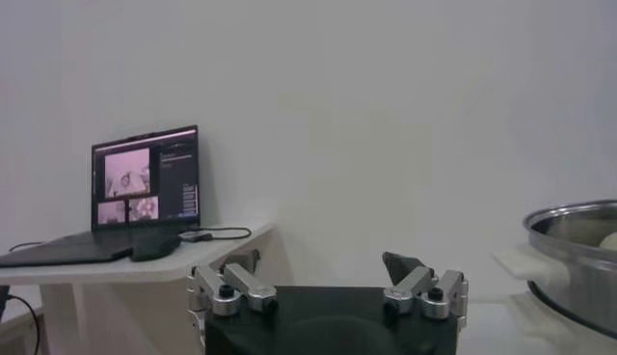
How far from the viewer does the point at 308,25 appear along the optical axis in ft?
2.40

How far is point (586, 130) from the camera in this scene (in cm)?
57.3

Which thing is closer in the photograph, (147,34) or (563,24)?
(563,24)

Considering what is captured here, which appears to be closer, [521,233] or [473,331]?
[473,331]

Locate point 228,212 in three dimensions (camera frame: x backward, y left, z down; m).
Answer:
(-0.804, 0.208, 0.086)

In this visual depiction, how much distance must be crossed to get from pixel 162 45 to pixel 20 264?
1.968ft

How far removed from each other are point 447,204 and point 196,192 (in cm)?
58.0

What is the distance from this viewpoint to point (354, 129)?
2.317 feet

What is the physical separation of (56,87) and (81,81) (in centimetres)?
10.7

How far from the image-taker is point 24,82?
101.4 centimetres

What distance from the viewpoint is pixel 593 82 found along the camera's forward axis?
1.864 ft

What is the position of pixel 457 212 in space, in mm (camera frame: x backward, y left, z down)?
(-648, -302, 69)

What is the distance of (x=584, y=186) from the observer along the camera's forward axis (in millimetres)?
576

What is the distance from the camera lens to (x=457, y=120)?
642 mm

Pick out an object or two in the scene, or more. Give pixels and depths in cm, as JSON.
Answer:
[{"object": "laptop", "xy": [145, 182], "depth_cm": 82.6}]

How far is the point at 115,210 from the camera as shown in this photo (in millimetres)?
849

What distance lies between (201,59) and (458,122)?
2.102ft

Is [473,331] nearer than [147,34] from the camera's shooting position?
Yes
